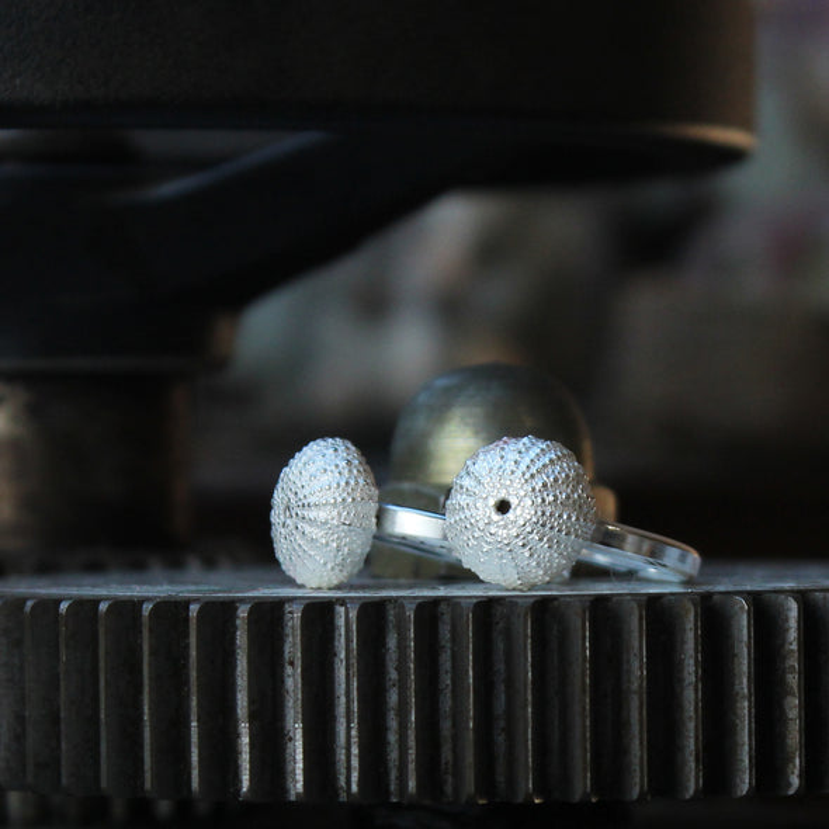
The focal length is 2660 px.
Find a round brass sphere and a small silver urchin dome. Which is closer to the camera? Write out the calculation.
Round brass sphere: pixel (481, 422), depth ≈ 24.9 cm
Small silver urchin dome: pixel (520, 512), depth ≈ 22.5 cm
Comparison: 22.5 < 24.9
Closer to the camera: small silver urchin dome
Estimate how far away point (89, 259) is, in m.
0.312
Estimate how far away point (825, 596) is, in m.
0.222
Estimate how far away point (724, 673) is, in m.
0.219
